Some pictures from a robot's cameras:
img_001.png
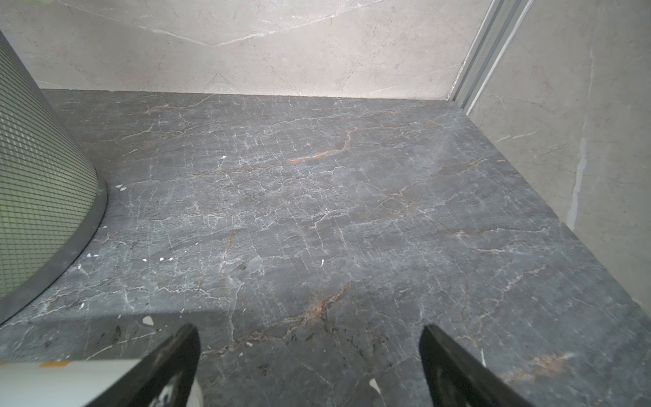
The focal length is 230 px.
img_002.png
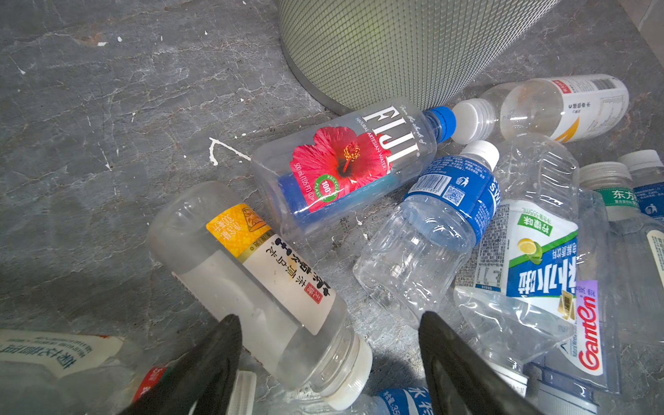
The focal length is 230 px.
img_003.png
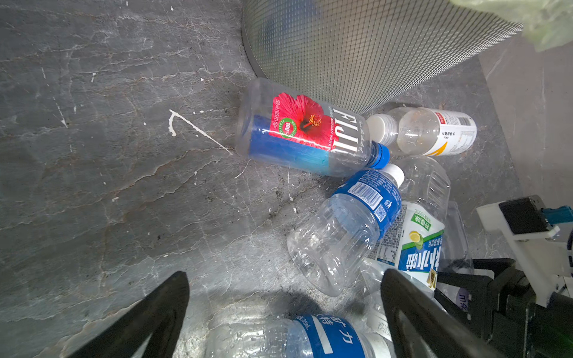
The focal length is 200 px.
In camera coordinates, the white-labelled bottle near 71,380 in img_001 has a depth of nine centimetres.
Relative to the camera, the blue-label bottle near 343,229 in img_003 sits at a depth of nineteen centimetres.
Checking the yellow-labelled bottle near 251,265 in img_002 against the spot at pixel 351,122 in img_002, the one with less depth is the yellow-labelled bottle near 251,265 in img_002.
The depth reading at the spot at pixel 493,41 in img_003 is thirteen centimetres.
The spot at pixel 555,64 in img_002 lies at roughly thirty-four centimetres from the camera.
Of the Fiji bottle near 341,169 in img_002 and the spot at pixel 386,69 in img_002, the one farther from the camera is the spot at pixel 386,69 in img_002.
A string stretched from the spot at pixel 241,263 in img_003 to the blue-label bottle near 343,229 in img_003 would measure ten centimetres.
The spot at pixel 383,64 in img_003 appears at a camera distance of seventeen centimetres.
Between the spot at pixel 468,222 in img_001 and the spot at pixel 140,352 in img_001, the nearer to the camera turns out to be the spot at pixel 140,352 in img_001.
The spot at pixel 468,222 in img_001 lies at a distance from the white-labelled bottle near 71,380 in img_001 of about thirty centimetres.
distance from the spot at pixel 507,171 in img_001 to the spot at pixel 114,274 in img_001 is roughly forty-four centimetres
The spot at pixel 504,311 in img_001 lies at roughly eighteen centimetres from the camera.
